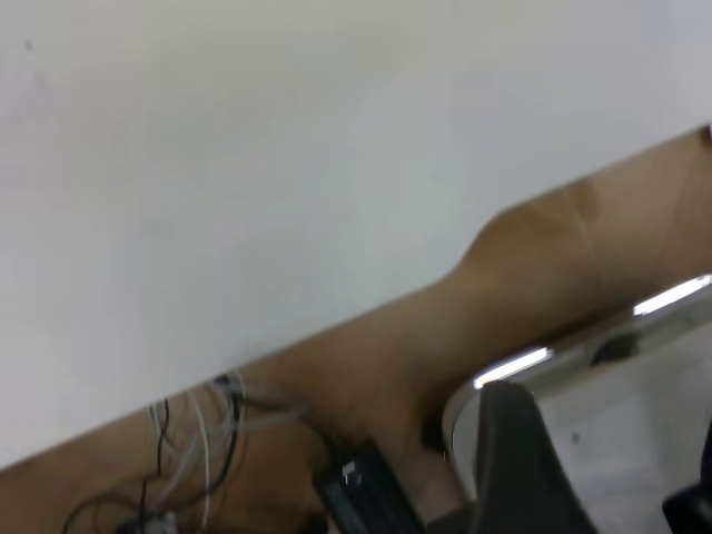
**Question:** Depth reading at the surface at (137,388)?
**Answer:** 41.8cm

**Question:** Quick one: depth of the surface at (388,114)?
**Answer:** 42.8cm

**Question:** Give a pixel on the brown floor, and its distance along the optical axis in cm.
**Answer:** (535,278), 52.5cm

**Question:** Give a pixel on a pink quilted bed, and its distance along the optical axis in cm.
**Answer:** I don't see the pink quilted bed anywhere in the frame.

